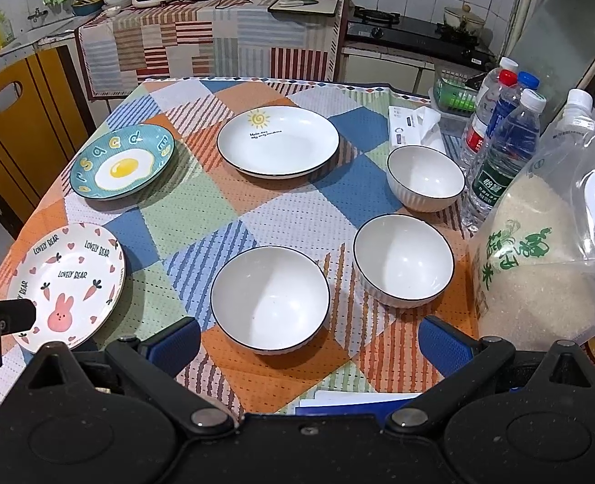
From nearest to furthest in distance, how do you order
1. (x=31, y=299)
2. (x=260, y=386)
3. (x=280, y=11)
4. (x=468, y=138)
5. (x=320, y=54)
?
(x=260, y=386), (x=31, y=299), (x=468, y=138), (x=280, y=11), (x=320, y=54)

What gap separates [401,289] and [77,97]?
89.1cm

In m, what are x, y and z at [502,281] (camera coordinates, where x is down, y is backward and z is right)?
(0.039, -0.291, 0.202)

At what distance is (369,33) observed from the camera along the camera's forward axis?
127.9cm

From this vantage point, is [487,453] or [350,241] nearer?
[487,453]

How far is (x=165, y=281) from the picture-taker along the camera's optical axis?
0.407 metres

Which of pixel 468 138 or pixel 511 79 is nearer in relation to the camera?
pixel 511 79

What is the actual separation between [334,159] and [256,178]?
0.138 meters

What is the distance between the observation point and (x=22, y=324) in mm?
332

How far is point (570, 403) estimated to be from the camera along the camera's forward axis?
48 mm

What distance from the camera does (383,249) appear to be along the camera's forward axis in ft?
1.377

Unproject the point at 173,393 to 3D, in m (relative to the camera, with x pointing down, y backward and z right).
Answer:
(0.032, -0.064, -0.027)

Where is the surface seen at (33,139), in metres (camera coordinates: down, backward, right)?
(-0.249, -0.615, -0.648)

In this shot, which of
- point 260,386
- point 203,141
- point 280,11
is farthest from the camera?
point 280,11

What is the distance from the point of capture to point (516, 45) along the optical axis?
2.915 feet

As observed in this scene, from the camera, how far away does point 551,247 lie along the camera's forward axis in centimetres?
26.4

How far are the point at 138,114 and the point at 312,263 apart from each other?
561 millimetres

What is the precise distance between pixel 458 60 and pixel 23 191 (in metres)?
1.670

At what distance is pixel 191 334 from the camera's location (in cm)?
12.2

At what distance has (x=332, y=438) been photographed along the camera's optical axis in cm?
5.3

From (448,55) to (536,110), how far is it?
122.3 centimetres

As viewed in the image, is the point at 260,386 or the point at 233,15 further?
the point at 233,15

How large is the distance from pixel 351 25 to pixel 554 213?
1.383 metres
